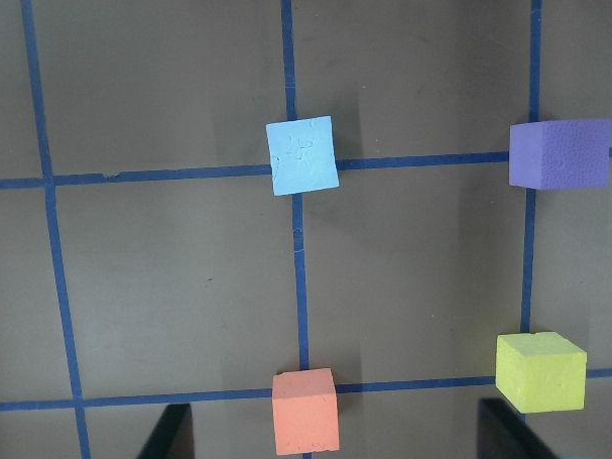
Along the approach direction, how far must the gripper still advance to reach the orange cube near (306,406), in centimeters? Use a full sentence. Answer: Only counting the approach direction, the orange cube near (306,406) is forward of the fingertip plane by 27.7 centimeters.
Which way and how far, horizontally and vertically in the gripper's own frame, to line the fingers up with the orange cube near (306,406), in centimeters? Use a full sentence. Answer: To line the gripper up with the orange cube near (306,406) in its own frame, it should move 0.5 centimeters to the left and 12.5 centimeters down.
